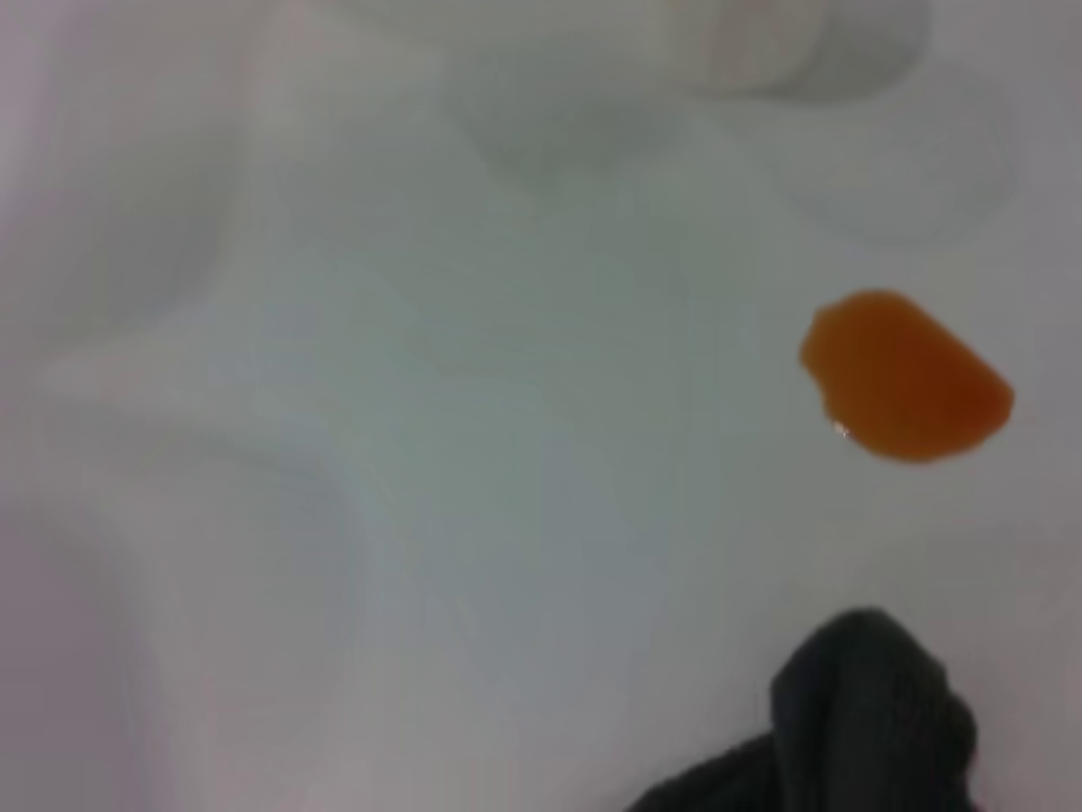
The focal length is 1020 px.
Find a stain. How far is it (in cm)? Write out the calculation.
Pixel: (907, 389)
Opposite edges: (817, 316), (974, 447)
Size in pixels = √((974 - 817)² + (447 - 316)²) = 204 px
Physical size ≈ 5.1 cm
Distance = focal length · physical size / size in pixels = 1020 · 5.1 / 204 = 25.5 cm
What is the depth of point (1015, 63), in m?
0.308
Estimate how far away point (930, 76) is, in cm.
30.8
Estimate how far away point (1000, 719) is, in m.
0.231
